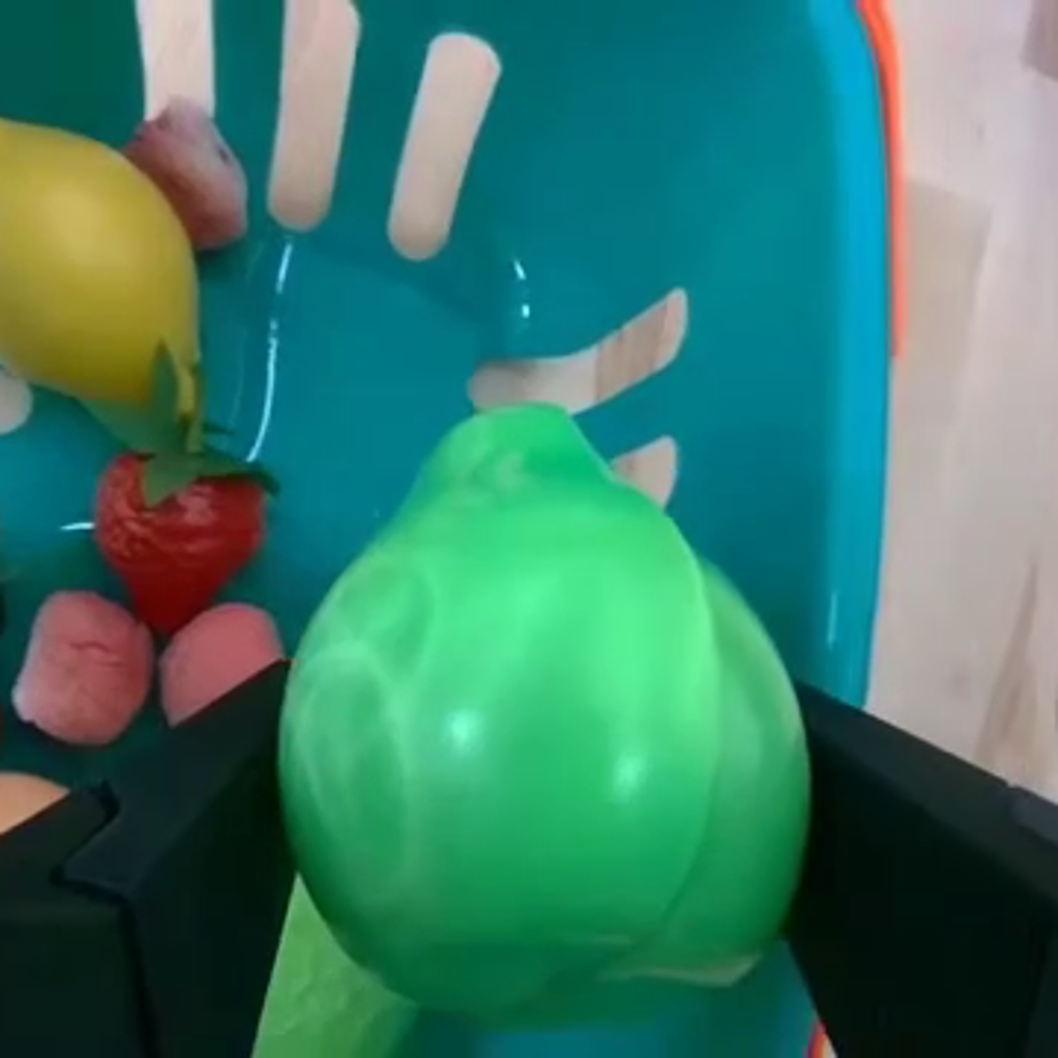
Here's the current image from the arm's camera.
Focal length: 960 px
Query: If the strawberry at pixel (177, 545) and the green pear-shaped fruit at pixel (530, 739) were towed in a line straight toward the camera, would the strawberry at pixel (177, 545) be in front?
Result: no
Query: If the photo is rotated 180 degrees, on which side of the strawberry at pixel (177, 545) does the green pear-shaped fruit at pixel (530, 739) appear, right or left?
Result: left
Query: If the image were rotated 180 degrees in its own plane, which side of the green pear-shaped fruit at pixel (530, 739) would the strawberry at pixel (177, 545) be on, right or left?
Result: right
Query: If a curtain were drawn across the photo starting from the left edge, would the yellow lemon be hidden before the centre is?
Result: yes
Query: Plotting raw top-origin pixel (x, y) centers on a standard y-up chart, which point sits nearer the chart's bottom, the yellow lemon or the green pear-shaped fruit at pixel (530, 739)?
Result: the yellow lemon
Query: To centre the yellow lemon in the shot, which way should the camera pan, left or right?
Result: left
